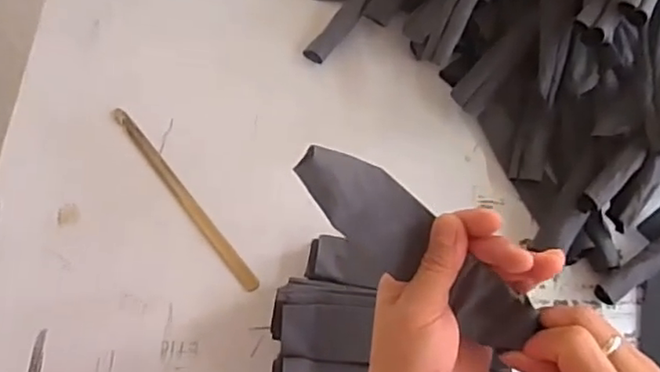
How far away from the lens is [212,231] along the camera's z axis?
0.63m

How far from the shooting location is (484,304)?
0.35 metres

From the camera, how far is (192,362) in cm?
56.9

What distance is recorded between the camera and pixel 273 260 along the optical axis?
2.010 ft

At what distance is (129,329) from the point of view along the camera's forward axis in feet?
1.91

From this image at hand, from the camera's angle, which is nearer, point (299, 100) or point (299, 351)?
point (299, 351)

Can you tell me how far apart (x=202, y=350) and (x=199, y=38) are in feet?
1.30

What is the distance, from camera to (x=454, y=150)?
67.0cm

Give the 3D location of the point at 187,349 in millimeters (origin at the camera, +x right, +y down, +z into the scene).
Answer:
(-134, 154, 574)

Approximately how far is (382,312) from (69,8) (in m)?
0.64

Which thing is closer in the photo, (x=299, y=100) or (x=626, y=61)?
(x=626, y=61)

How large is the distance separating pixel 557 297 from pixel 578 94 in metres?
0.20

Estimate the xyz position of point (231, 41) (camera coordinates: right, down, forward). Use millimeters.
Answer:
(-125, -183, 771)

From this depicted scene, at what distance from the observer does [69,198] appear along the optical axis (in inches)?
25.75

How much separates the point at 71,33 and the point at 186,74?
159mm

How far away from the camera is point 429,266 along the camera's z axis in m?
0.35

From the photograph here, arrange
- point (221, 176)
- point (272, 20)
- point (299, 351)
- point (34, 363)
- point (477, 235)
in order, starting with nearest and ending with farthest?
point (477, 235) → point (299, 351) → point (34, 363) → point (221, 176) → point (272, 20)

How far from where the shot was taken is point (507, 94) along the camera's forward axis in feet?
2.19

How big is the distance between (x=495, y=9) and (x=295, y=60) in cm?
23.8

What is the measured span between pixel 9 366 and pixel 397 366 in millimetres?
415

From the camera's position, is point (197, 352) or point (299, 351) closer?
point (299, 351)

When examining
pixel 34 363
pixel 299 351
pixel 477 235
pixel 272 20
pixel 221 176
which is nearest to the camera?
pixel 477 235

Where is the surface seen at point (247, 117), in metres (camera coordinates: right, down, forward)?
(-0.096, -0.079, 0.704)
